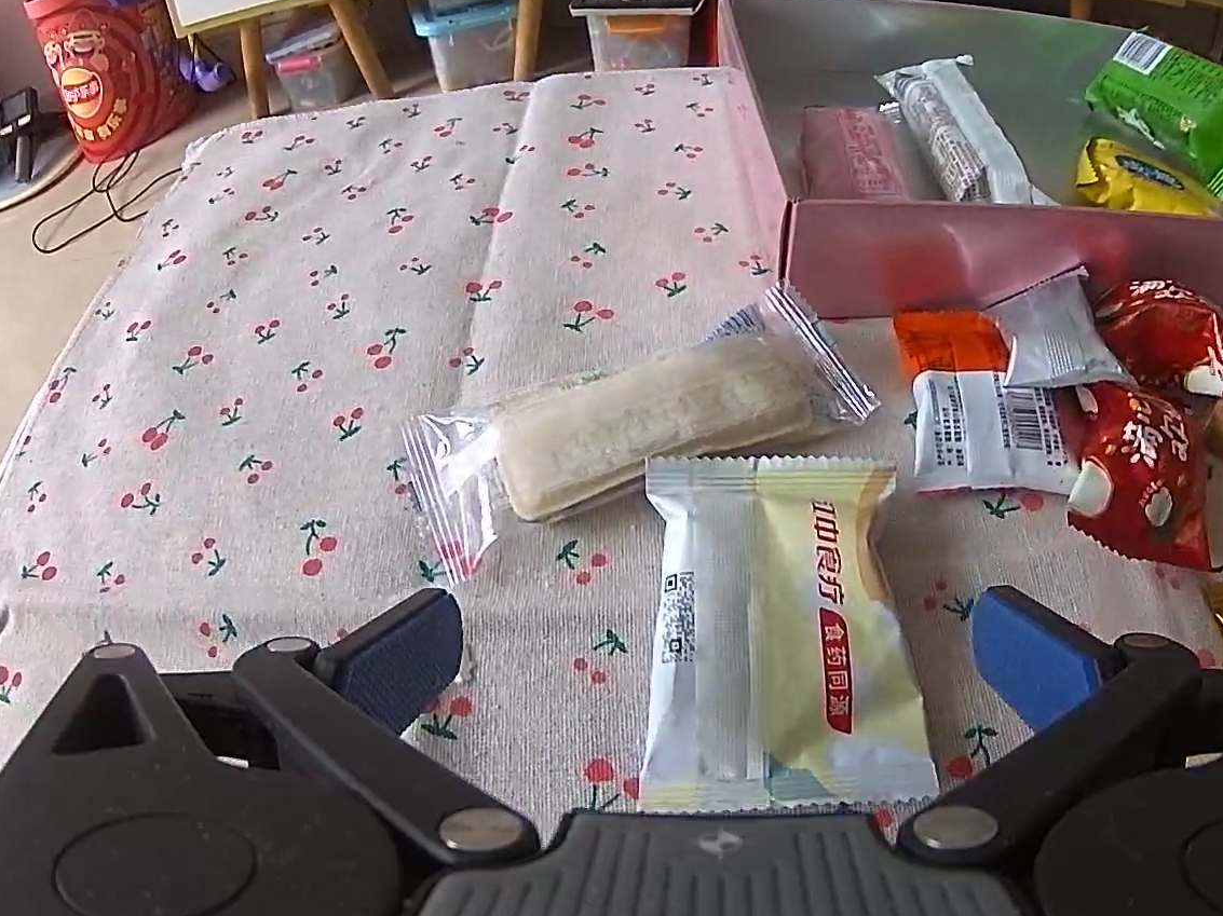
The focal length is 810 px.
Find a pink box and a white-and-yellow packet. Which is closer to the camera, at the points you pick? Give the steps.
Pink box: pixel (1059, 265), depth: about 24.4 cm
White-and-yellow packet: pixel (778, 636), depth: about 17.1 cm
Compare the depths: 17.1 < 24.4
Answer: white-and-yellow packet
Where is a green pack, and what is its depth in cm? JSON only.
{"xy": [1183, 107], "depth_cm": 29.4}
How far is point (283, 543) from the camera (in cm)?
19.9
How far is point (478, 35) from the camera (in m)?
1.037
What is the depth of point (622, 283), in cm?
27.1
